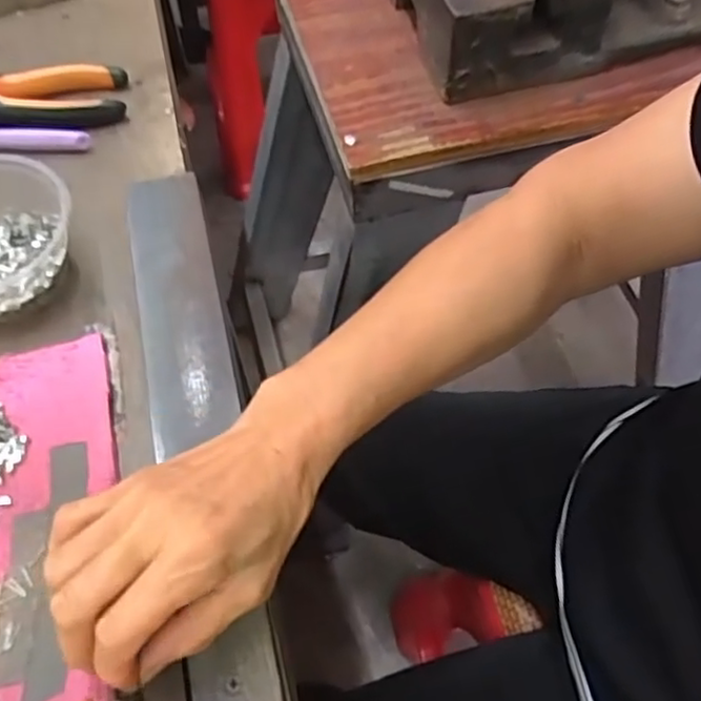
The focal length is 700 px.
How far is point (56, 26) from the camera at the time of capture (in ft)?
1.89

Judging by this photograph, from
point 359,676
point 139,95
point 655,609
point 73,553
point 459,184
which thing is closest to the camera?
point 73,553

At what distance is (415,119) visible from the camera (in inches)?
21.89

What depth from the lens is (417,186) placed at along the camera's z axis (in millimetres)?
569

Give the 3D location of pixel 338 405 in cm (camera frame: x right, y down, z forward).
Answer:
(-0.5, 2.5, 32.5)

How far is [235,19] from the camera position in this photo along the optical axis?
1161 millimetres

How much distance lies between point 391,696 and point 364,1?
0.60m

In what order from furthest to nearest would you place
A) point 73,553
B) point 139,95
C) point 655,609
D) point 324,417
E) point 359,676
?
point 359,676 → point 139,95 → point 655,609 → point 324,417 → point 73,553

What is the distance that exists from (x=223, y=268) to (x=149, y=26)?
75.3 cm

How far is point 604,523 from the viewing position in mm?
425

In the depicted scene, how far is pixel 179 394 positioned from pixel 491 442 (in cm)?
25.9

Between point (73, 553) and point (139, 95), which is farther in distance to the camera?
point (139, 95)

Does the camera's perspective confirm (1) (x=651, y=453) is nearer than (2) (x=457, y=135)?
Yes

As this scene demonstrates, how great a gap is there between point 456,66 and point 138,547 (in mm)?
430

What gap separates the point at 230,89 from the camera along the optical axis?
4.250 feet

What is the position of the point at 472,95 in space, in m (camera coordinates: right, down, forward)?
(0.098, -0.207, 0.563)

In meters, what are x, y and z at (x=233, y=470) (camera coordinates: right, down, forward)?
(-0.050, 0.052, 0.301)

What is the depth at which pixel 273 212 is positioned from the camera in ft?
3.02

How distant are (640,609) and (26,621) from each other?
0.32m

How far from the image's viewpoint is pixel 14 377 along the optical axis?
15.41 inches

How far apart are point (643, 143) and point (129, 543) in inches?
11.60

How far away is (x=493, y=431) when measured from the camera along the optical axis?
549mm

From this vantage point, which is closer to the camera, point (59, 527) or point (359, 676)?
point (59, 527)
